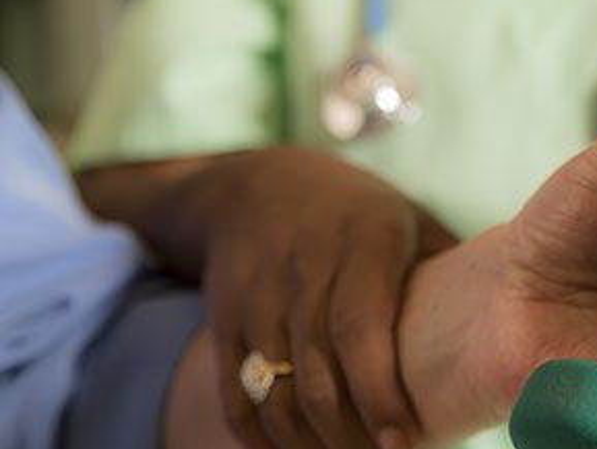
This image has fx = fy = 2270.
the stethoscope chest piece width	1.8 inches
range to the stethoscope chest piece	40.2 inches
